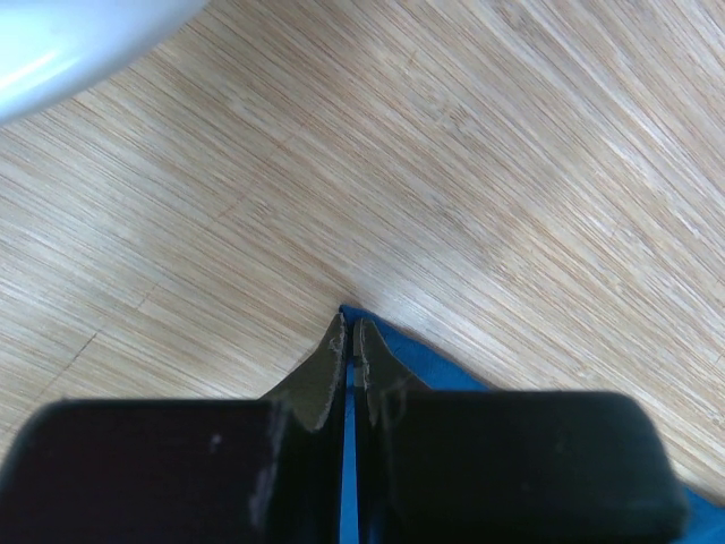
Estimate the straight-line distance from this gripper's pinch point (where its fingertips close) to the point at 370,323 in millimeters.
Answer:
12

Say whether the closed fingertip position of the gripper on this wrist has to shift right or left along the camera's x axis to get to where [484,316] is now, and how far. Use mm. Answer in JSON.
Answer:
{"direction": "right", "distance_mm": 47}

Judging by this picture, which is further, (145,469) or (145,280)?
(145,280)

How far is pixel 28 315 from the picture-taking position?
0.134 meters

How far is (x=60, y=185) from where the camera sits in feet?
0.410

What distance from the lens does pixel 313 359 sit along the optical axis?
0.106 metres

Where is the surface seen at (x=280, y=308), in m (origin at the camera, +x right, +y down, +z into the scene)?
(-0.027, 0.011, 0.147)

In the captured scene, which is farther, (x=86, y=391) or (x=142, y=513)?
(x=86, y=391)

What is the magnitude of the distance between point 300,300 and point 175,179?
0.175 feet

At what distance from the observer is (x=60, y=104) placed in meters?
0.119

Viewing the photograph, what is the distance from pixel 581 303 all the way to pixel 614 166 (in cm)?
5.1

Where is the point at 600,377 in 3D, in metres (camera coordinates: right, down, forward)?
(0.096, 0.042, 0.179)

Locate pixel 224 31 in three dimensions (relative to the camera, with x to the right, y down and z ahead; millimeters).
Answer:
(-38, -66, 120)

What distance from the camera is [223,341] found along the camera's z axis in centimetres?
14.7

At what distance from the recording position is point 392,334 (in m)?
0.157

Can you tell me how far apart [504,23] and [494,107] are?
0.078ft

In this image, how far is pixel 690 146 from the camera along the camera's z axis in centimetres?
15.5

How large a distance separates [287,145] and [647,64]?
11.9 cm

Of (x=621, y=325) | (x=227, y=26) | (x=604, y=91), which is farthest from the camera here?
(x=621, y=325)

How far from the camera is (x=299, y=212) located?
0.455 feet

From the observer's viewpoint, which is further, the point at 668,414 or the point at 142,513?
the point at 668,414

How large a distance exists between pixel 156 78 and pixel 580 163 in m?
0.134

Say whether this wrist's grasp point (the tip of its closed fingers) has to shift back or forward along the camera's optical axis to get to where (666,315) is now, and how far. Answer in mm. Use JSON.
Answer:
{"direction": "forward", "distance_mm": 26}

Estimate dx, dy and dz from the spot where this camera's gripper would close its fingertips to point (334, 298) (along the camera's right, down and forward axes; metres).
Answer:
(-0.006, -0.010, 0.000)

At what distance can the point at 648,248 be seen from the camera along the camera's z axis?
0.164m

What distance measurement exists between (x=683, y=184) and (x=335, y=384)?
149 millimetres

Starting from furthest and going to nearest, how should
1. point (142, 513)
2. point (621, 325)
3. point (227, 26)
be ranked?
point (621, 325) → point (227, 26) → point (142, 513)
